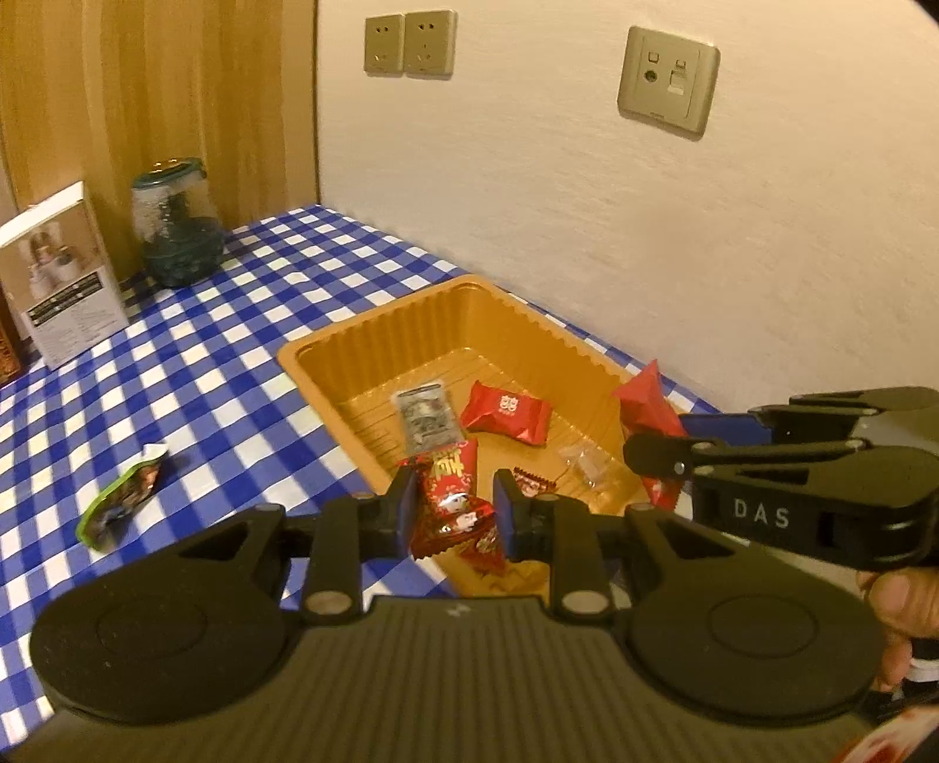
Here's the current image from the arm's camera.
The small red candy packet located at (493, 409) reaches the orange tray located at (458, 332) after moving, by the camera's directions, 1.1 in to the left, 2.7 in up and 3.5 in forward.
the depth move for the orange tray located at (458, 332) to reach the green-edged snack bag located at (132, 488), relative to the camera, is closer
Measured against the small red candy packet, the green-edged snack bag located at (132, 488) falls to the left in the image.
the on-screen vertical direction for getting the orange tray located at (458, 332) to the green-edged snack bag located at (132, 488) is down
